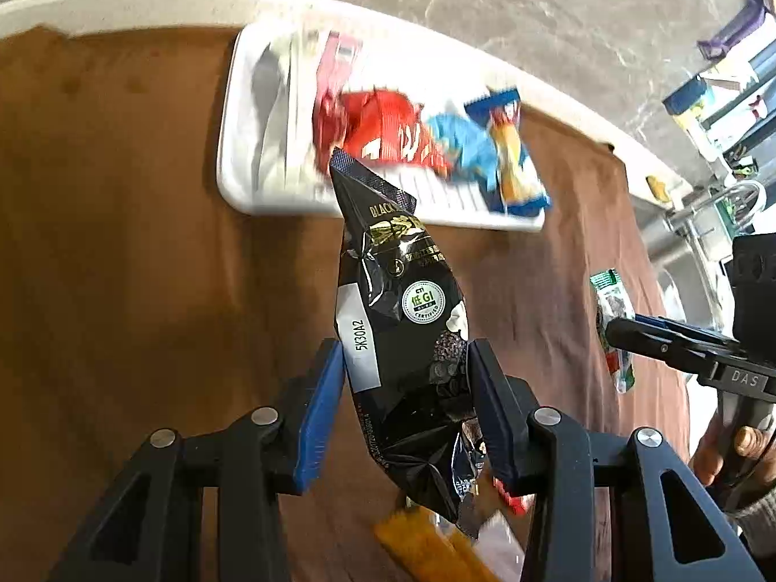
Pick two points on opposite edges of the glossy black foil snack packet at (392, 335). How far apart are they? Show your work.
Real size ≈ 4.1 cm
Edge pixels: (342, 342), (466, 326)
Size in the image = √((466 − 342)² + (342 − 326)²) = 125 px
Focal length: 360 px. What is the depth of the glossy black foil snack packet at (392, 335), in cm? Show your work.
Distance = focal length × real size ÷ size in the image = 360 × 4.1 ÷ 125 = 11.8 cm
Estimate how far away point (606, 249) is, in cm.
42.7
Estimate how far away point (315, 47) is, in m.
0.23
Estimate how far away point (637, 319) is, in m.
0.18
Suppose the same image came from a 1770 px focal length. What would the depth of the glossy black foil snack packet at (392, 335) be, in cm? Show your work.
Distance = focal length × real size ÷ size in the image = 1770 × 4.1 ÷ 125 = 58.1 cm
